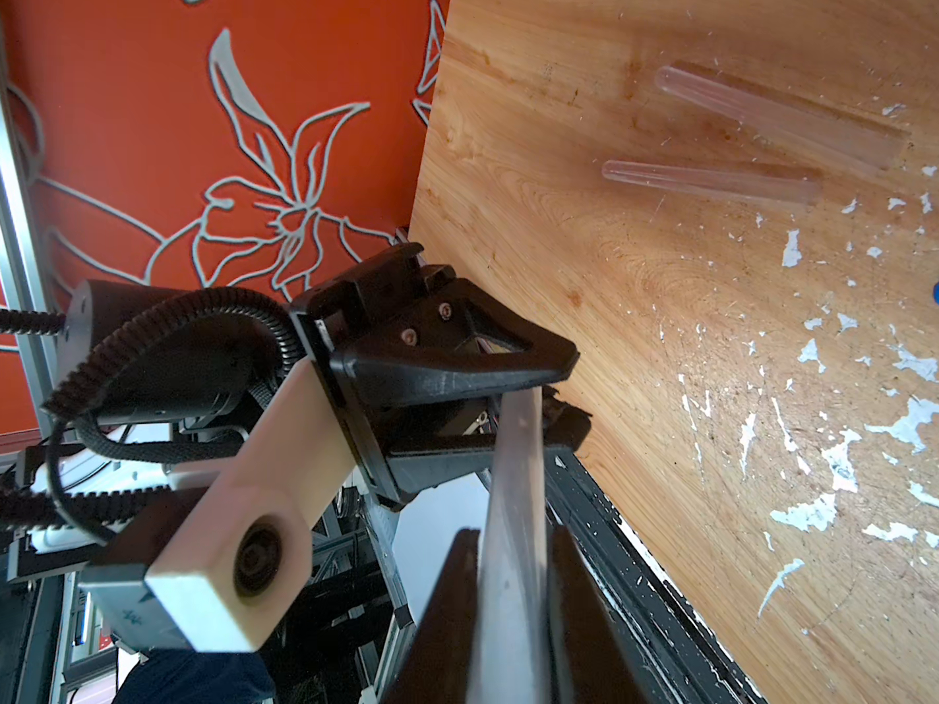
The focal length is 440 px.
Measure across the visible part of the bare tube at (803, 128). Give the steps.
Real size ~ 14.6 cm
Edge pixels: (655, 79), (893, 158)
Size in pixels = sqrt((893 - 655)**2 + (158 - 79)**2) = 251 px
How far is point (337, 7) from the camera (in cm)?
52.7
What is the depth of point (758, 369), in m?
0.268
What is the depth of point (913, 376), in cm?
21.1
